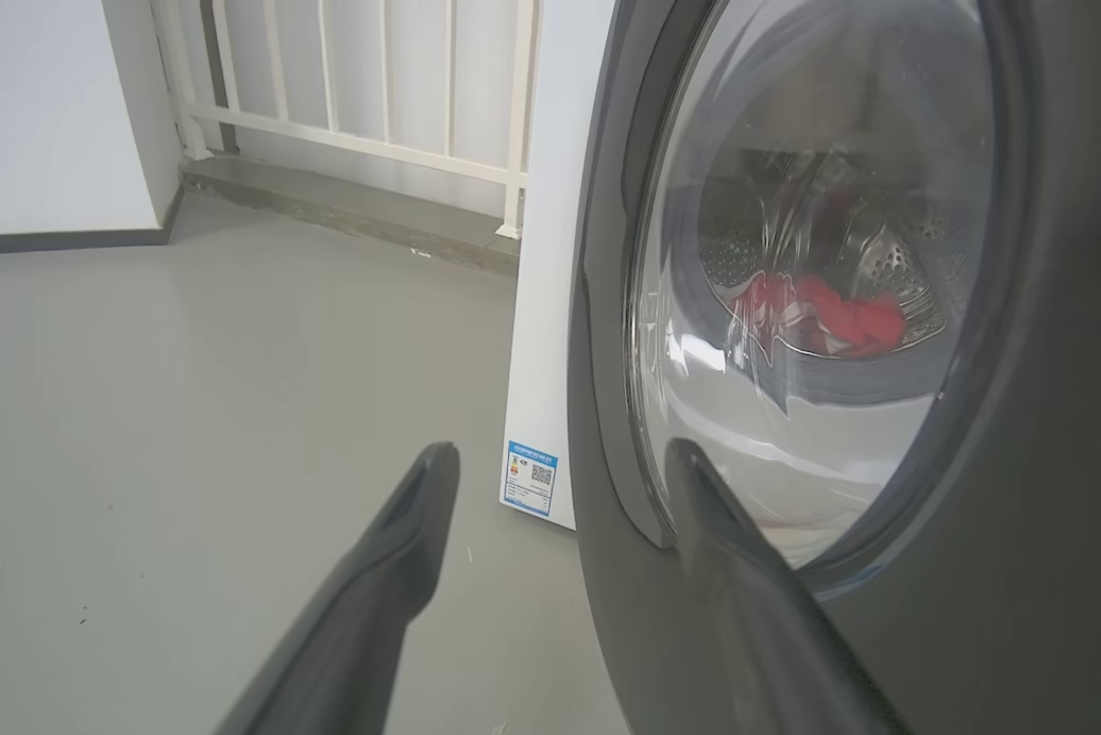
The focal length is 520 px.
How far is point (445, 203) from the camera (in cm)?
146.5
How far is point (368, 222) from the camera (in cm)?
141.4
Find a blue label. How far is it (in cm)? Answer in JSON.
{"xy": [530, 480], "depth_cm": 68.6}
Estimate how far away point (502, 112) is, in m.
1.223
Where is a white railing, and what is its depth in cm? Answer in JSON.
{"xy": [386, 85], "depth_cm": 126.5}
